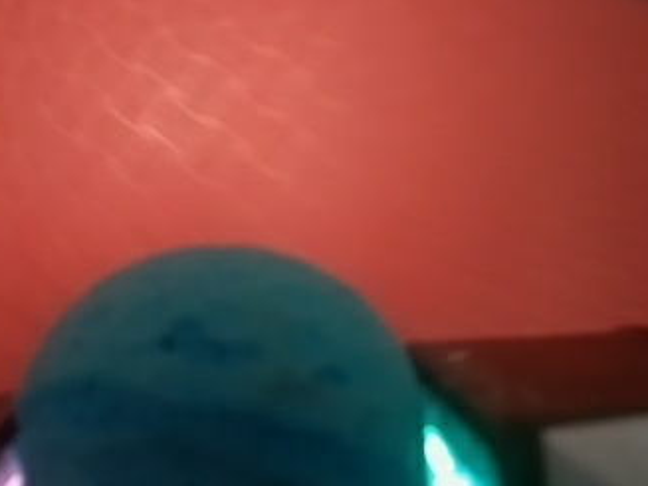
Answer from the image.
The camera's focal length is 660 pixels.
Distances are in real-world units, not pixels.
Question: Determine the distance from the point at (496, 127) to the point at (123, 179). No need to be exact. Reply in plain English.
Answer: Around 7 centimetres.

Question: how far is it the point at (121, 233) to the point at (341, 241)
No need to be exact. Reply in plain English.
Answer: It's about 4 centimetres.

Question: Camera-to-point at (496, 127) range? No need to be exact. Reply in plain English.
Answer: 13 centimetres.

Question: Please tell me the depth of the point at (123, 179) as seen from the camera. No need to be exact. Reply in plain English.
Answer: 11 centimetres.

